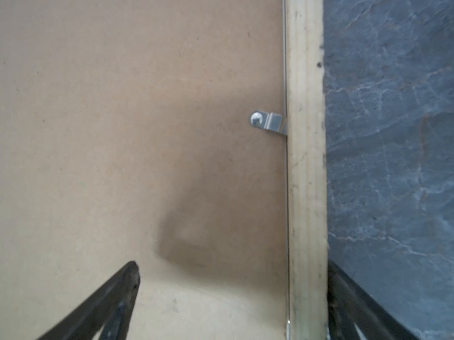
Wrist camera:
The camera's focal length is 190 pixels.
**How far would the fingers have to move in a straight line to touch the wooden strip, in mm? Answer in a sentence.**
The Euclidean distance from the gripper fingertips to the wooden strip is 40 millimeters.

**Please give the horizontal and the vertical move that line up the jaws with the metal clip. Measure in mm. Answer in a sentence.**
To line the gripper up with the metal clip, it should move 26 millimeters to the right and 59 millimeters up.

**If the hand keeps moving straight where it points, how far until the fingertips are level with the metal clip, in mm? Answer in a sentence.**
Moving straight along its axis, the tool tip reaches the level of the metal clip after 40 millimeters.

